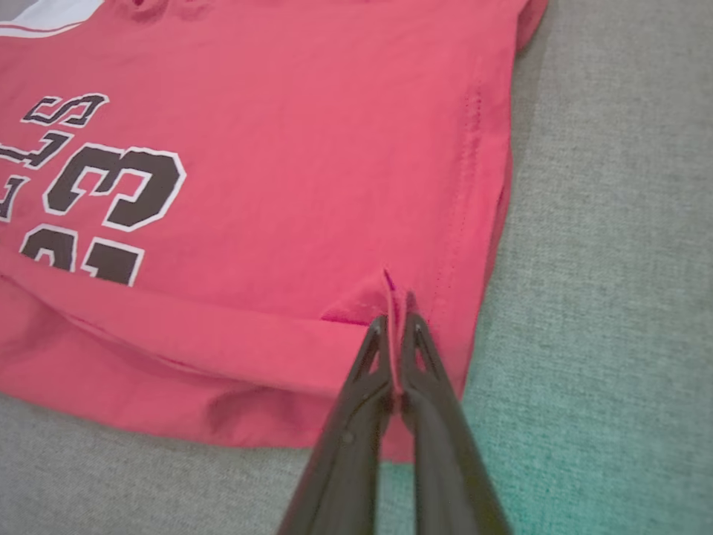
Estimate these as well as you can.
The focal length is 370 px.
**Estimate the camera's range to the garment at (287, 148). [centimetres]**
The garment at (287, 148) appears at a camera distance of 16.7 cm.

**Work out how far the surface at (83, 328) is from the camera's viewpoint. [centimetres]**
The surface at (83, 328) has a depth from the camera of 14.2 cm.

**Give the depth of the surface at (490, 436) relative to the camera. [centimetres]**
The surface at (490, 436) sits 10.7 cm from the camera.

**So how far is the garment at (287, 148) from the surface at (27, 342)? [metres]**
Measured in 3D, the distance from the garment at (287, 148) to the surface at (27, 342) is 0.136 m.

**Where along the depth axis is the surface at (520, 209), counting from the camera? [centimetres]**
The surface at (520, 209) is at a depth of 13.1 cm.

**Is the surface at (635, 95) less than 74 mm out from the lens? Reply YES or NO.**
NO

